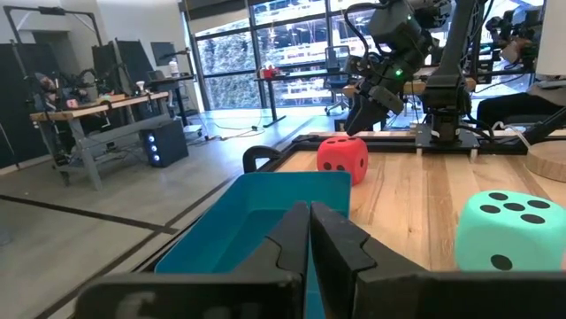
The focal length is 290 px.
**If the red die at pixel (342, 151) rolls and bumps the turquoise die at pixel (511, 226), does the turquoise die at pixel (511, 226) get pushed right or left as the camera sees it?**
right

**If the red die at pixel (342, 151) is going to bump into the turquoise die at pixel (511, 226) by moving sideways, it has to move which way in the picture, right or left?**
right

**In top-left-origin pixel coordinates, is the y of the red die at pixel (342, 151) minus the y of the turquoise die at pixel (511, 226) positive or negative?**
negative

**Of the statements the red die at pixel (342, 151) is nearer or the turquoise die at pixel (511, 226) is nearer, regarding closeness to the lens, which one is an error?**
the red die is nearer

